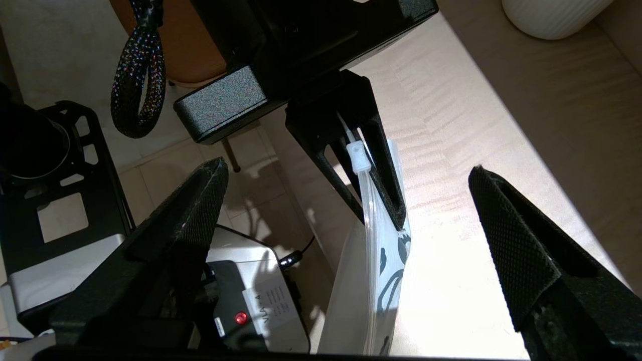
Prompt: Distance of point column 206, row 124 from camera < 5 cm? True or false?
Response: false

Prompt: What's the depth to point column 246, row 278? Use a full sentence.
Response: The depth of point column 246, row 278 is 74.4 cm.

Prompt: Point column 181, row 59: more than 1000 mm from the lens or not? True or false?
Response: false

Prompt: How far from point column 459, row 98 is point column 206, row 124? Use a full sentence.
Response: The vector from point column 206, row 124 to point column 459, row 98 has a length of 25.9 cm.

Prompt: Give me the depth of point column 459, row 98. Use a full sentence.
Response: Seen from the camera, point column 459, row 98 lies at a depth of 31.1 cm.

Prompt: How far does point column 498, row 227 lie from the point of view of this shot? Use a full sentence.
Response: Relative to the camera, point column 498, row 227 sits at a depth of 9.9 cm.

